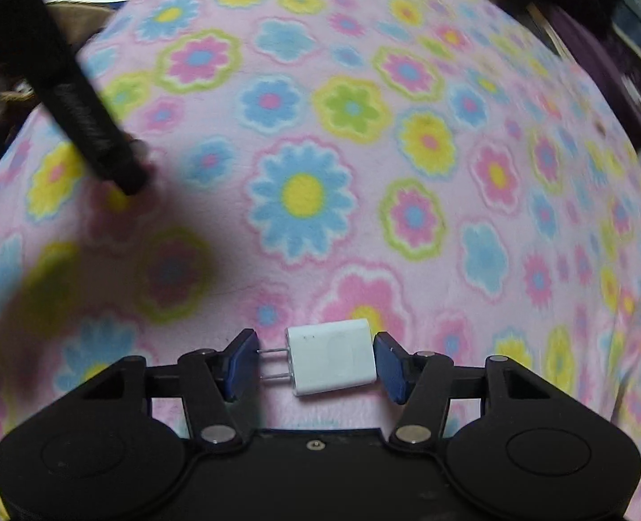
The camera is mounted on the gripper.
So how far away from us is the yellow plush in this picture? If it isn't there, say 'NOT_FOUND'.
NOT_FOUND

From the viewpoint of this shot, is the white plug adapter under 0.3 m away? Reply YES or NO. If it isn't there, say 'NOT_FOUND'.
YES

